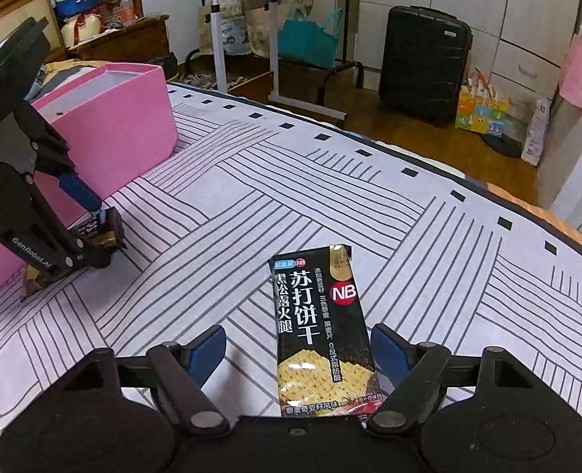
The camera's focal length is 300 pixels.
Question: Is pixel column 348, row 42 in front of pixel column 264, row 119, as seen from the camera?
A) No B) Yes
Answer: A)

Question: Give the depth of pixel column 432, row 315 relative to the camera.
A) 0.397 m B) 0.193 m C) 0.094 m D) 0.045 m
Answer: B)

Question: Depth ordering question: pixel column 418, row 89 in front of pixel column 252, row 387 relative to the camera?
A) Yes B) No
Answer: B)

